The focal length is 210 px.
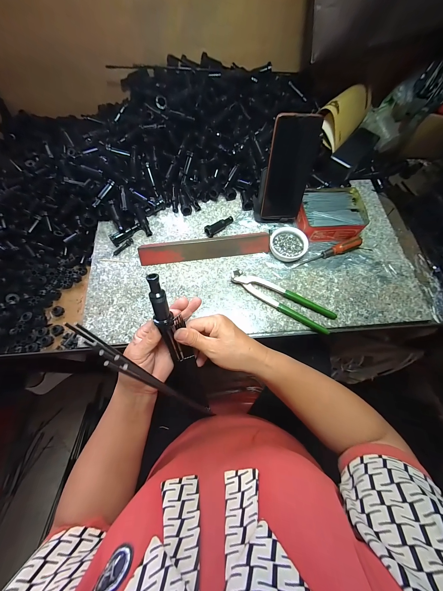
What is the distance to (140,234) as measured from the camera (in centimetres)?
46.0

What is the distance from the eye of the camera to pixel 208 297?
0.404 metres

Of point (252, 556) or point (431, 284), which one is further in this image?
point (431, 284)

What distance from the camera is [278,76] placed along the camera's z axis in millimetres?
502

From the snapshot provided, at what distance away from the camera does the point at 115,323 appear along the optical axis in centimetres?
38.5

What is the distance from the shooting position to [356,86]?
1.656ft

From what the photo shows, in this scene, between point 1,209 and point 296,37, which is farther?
point 296,37

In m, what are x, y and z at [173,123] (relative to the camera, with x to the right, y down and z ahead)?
(-0.103, -0.373, 0.459)

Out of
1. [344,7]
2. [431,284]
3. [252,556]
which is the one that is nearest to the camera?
[252,556]

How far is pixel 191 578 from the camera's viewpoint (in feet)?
0.549

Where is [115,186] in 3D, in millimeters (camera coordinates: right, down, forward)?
(-223, -228, 446)

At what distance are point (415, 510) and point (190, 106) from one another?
2.329 ft

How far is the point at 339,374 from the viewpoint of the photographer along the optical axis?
0.857 meters

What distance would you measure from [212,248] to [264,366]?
252mm

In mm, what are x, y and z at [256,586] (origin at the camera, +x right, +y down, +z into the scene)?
(25, 206, 150)

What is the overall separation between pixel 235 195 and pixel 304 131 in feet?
0.624

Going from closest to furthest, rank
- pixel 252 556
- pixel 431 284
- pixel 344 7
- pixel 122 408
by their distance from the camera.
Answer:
pixel 252 556, pixel 122 408, pixel 344 7, pixel 431 284

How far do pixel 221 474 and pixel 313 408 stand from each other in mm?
139

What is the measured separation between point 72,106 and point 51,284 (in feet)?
1.583

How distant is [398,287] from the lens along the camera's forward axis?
415 mm

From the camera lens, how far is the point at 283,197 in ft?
1.753

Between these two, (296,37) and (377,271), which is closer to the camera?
(377,271)

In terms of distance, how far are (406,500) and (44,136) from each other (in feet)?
2.944
